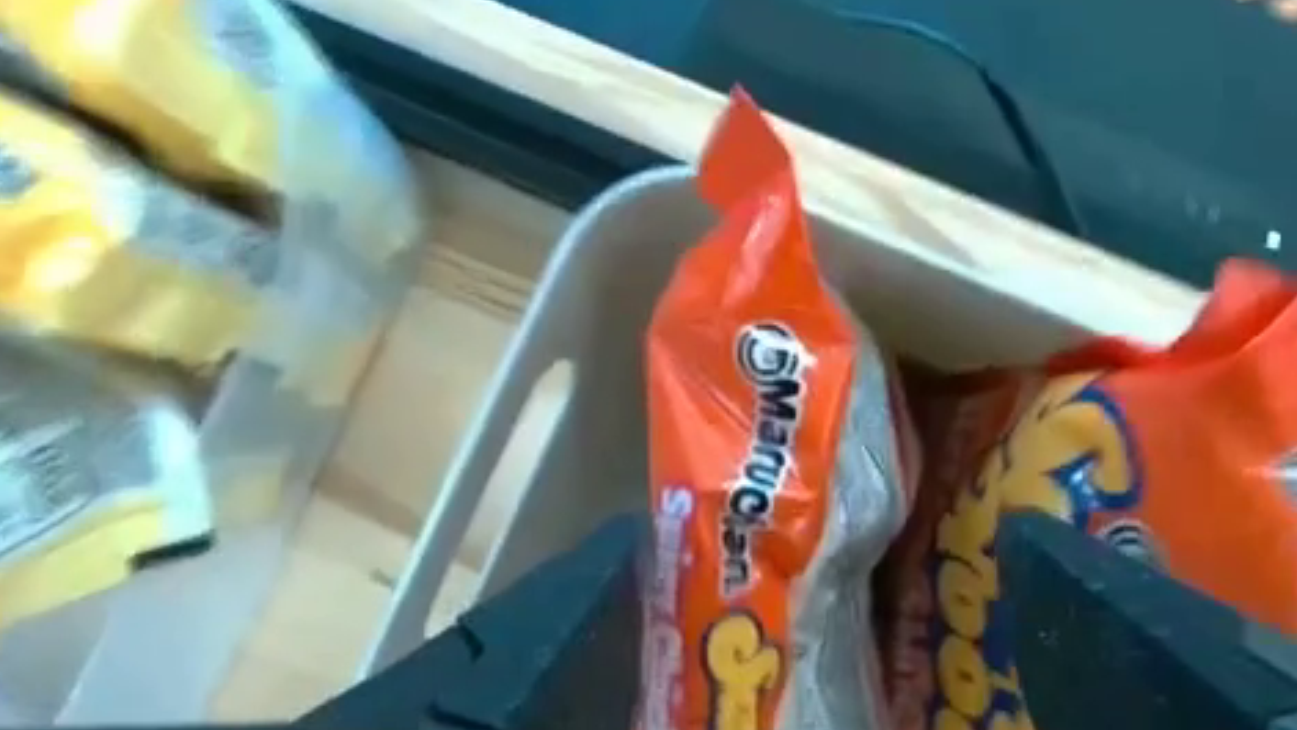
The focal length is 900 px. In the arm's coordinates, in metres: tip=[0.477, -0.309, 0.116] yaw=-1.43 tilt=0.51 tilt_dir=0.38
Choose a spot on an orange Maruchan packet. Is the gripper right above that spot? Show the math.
Orange Maruchan packet: pixel (744, 447)
Where the gripper would land: (832, 546)
Gap right in the picture ≈ -0.011 m
Gap up in the picture ≈ 0.013 m
Picture right, in the arm's axes = (cos(yaw), sin(yaw)) = (cos(-1.43), sin(-1.43)) = (0.140, -0.990)
Picture up, in the arm's axes = (-sin(yaw), cos(yaw)) = (0.990, 0.140)
Move = gap right × picture right + gap up × picture up = -0.011 × (0.140, -0.990) + 0.013 × (0.990, 0.140) = (0.011, 0.013) m
New position = tip + move = (0.477, -0.309) + (0.011, 0.013) = (0.488, -0.296) m
Distance to move = √(0.011² + 0.013²) = 0.017 m
Lined up (within 0.02 m)? 0.017 < 0.02, so yes
